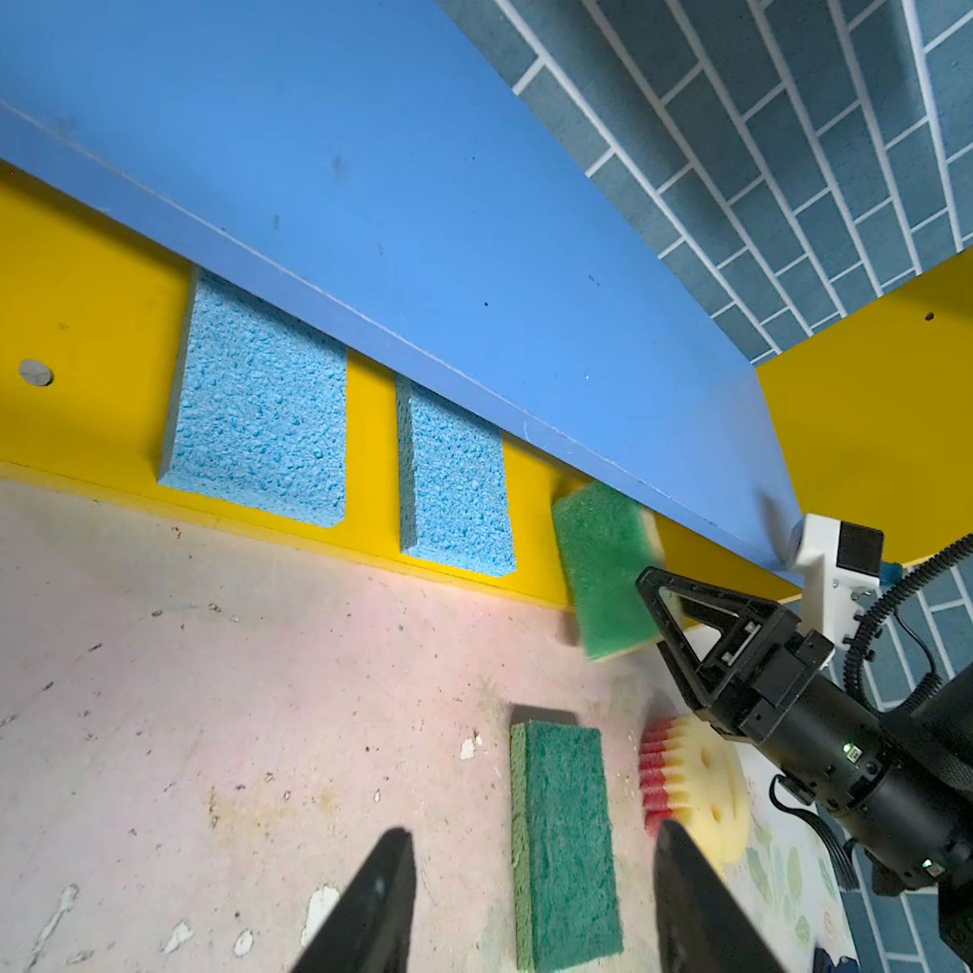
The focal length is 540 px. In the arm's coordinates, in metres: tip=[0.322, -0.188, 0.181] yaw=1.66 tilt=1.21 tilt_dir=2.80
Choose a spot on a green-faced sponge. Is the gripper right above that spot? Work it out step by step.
Green-faced sponge: at (601, 572)
Spot straight below the gripper: (163, 874)
Offset right in the picture ≈ 0.204 m
Offset up in the picture ≈ 0.168 m
Picture right, in the arm's axes = (cos(yaw), sin(yaw)) = (cos(1.66), sin(1.66)) = (-0.089, 0.996)
Picture up, in the arm's axes = (-sin(yaw), cos(yaw)) = (-0.996, -0.089)
Move = offset right * picture right + offset up * picture up = 0.204 * (-0.089, 0.996) + 0.168 * (-0.996, -0.089) = (-0.185, 0.188) m
Goal = tip + move = (0.322, -0.188) + (-0.185, 0.188) = (0.137, 0.000) m
Distance to move = sqrt((-0.185)^2 + 0.188^2) = 0.264 m
Lined up (within 0.02 m)? 0.264 >= 0.02, so no
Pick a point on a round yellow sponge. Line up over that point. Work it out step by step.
Round yellow sponge: at (694, 787)
Spot straight below the gripper: (163, 874)
Offset right in the picture ≈ 0.317 m
Offset up in the picture ≈ 0.052 m
Picture right, in the arm's axes = (cos(yaw), sin(yaw)) = (cos(1.66), sin(1.66)) = (-0.089, 0.996)
Picture up, in the arm's axes = (-sin(yaw), cos(yaw)) = (-0.996, -0.089)
Move = offset right * picture right + offset up * picture up = 0.317 * (-0.089, 0.996) + 0.052 * (-0.996, -0.089) = (-0.080, 0.311) m
Goal = tip + move = (0.322, -0.188) + (-0.080, 0.311) = (0.242, 0.123) m
Distance to move = sqrt((-0.080)^2 + 0.311^2) = 0.321 m
Lined up to begin with (within 0.02 m)? 0.321 >= 0.02, so no
